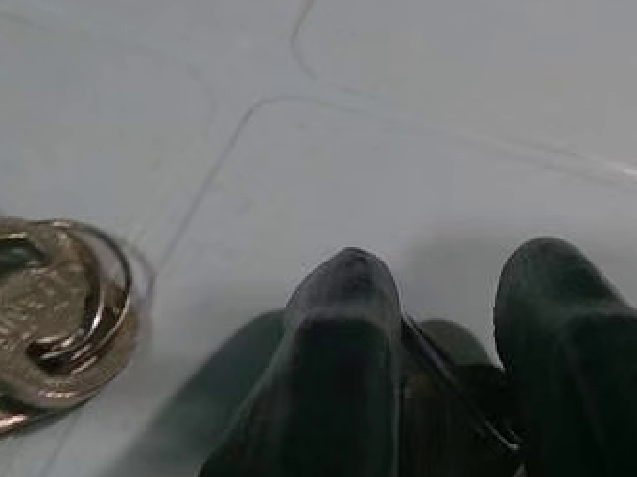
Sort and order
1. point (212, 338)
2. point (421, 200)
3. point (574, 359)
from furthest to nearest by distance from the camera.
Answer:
point (421, 200) > point (212, 338) > point (574, 359)

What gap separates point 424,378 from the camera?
0.10 m

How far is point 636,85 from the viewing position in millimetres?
157

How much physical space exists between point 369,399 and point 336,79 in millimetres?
83

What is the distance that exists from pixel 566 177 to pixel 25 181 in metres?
0.09

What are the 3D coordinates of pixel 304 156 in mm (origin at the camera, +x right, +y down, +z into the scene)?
(-3, -13, 127)

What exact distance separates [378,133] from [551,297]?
60mm

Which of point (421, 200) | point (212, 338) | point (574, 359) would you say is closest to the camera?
point (574, 359)

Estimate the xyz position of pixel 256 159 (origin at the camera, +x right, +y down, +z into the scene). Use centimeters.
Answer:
(-1.0, -1.2, 12.5)

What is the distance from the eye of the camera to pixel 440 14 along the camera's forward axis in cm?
15.4

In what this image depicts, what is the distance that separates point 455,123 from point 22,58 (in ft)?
0.24

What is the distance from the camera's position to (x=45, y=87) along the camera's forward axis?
125mm

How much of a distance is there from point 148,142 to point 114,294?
30 mm

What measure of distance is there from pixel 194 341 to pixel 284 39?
0.205ft

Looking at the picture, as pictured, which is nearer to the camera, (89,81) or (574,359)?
(574,359)

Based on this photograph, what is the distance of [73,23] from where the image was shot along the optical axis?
134 mm

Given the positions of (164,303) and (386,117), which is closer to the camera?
(164,303)

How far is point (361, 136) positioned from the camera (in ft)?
0.43

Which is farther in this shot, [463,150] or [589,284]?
[463,150]

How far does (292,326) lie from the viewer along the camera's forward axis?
7.5cm

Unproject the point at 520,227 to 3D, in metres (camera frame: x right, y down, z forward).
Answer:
(0.034, -0.002, 0.129)

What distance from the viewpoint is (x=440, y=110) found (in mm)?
139

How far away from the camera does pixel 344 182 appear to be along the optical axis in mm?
126
